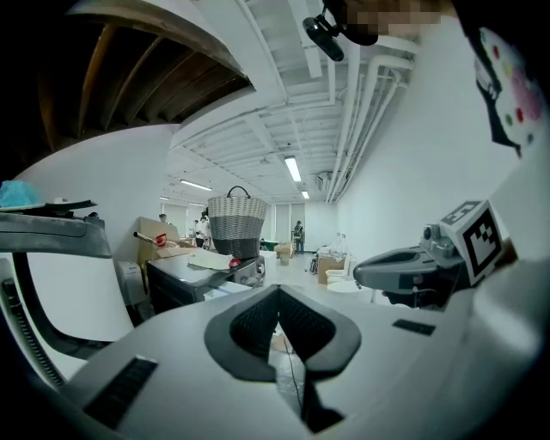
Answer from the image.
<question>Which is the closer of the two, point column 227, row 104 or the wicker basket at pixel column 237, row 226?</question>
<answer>wicker basket at pixel column 237, row 226</answer>
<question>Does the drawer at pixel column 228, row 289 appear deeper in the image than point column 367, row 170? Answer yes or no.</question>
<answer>No</answer>
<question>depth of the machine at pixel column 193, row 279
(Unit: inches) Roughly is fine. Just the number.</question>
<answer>18</answer>
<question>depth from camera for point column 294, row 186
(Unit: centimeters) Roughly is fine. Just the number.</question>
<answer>385</answer>
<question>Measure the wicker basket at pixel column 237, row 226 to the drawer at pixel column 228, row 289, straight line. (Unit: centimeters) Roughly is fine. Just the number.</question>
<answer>40</answer>
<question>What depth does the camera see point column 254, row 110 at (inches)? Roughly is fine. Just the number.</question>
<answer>48</answer>
